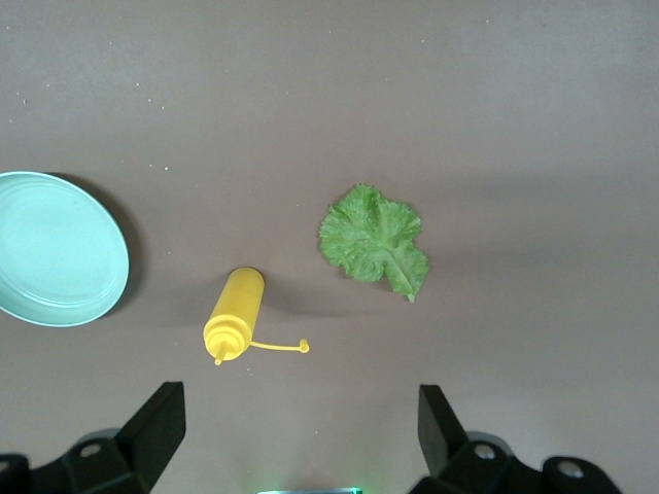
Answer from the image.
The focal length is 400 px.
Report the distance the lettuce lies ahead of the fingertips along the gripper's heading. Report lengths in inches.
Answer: 13.3 inches
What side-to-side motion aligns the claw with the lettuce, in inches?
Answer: Right by 2.7 inches
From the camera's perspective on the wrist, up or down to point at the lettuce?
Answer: Up
